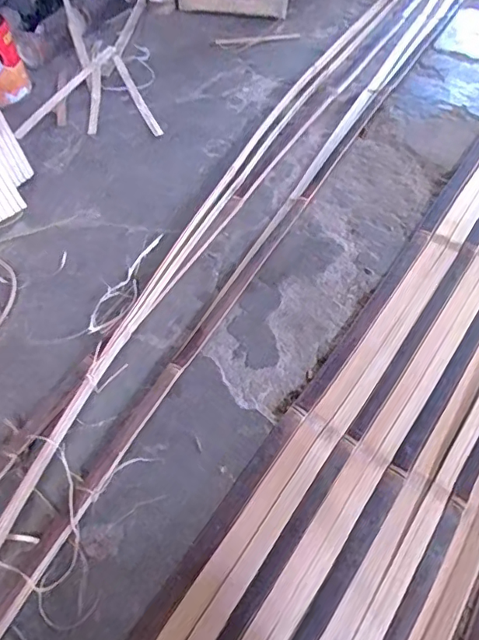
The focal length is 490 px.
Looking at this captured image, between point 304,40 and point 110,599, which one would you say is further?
point 304,40

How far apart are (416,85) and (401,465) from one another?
2.980 feet

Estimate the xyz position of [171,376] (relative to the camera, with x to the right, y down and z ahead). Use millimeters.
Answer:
(-97, 80, 704)

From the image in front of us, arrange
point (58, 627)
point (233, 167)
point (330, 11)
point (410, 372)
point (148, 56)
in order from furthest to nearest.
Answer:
1. point (330, 11)
2. point (148, 56)
3. point (233, 167)
4. point (410, 372)
5. point (58, 627)

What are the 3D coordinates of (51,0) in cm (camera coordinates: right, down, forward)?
(-50.6, -85.9, 133.1)

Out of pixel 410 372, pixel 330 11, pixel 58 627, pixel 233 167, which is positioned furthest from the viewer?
pixel 330 11

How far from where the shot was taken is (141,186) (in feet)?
3.127

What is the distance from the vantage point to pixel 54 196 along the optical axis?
38.36 inches

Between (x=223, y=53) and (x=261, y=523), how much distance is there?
1.134m

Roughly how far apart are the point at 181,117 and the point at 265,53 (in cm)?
31.9

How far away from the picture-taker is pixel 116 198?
95.8 cm

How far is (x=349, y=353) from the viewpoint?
2.404 ft

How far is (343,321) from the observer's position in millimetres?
771

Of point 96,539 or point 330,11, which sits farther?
point 330,11

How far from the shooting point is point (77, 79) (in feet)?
3.880

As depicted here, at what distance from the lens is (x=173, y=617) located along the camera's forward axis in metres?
0.535

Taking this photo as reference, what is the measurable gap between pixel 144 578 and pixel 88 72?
1.124 meters

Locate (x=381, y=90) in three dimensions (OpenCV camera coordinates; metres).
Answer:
(0.324, -0.522, 1.127)

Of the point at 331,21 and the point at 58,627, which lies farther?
the point at 331,21

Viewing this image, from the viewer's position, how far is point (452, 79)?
3.784 ft

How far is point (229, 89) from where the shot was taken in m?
1.172

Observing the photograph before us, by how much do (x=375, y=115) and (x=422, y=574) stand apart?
0.902 m

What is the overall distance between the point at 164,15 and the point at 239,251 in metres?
0.900
